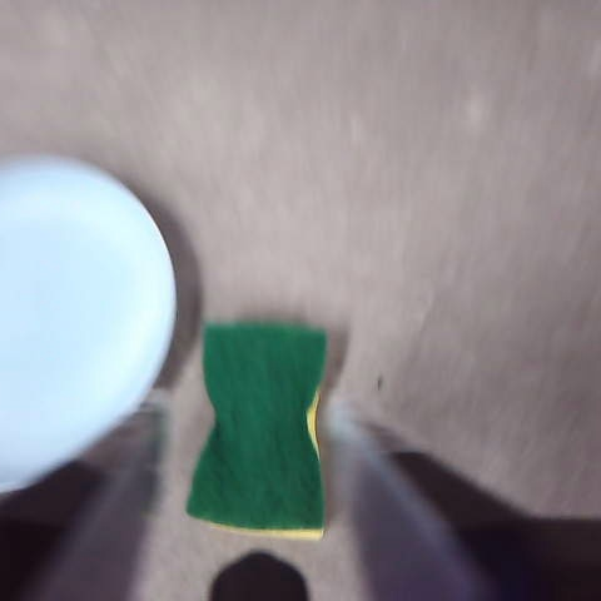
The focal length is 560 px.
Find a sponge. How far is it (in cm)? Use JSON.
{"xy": [258, 438], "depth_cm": 27.6}
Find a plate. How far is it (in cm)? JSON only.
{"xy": [9, 319], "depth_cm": 34.9}
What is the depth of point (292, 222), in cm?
35.3
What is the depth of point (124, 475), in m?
0.10
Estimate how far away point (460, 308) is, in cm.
31.7
